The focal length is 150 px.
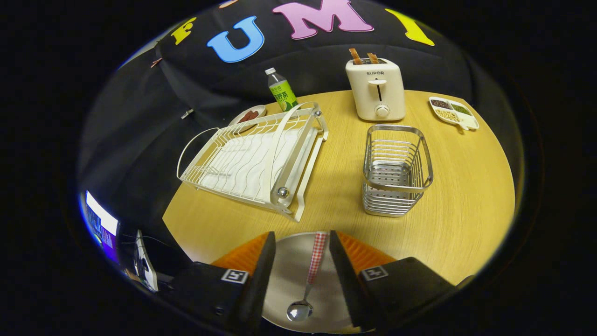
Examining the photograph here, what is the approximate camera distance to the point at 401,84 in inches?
8.48

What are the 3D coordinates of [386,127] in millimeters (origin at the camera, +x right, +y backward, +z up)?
(110, -167, 69)

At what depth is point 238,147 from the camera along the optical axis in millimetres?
472

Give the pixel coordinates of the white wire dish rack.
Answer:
[252, 158]

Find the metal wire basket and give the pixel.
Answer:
(396,170)

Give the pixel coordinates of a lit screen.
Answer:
[100, 224]

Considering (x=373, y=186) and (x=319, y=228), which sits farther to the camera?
(x=319, y=228)

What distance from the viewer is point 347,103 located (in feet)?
1.412

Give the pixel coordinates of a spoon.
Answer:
(313, 266)

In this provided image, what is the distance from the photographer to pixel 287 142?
380 millimetres

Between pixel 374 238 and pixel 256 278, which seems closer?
pixel 256 278

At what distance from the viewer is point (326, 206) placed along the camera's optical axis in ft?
0.786

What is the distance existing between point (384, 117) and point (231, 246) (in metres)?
0.459

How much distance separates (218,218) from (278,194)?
244mm

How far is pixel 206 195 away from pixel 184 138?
704 mm

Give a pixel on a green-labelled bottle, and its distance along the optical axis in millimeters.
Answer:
[281, 91], 378 millimeters

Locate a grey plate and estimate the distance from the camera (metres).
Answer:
(289, 270), 0.173 metres

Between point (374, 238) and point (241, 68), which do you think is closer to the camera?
point (374, 238)

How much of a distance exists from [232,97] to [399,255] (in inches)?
40.74

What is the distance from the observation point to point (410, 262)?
60 mm

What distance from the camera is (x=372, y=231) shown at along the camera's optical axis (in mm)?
185

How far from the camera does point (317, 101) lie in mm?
513

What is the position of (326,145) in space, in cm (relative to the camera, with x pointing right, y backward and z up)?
(5.4, -33.4, 7.4)
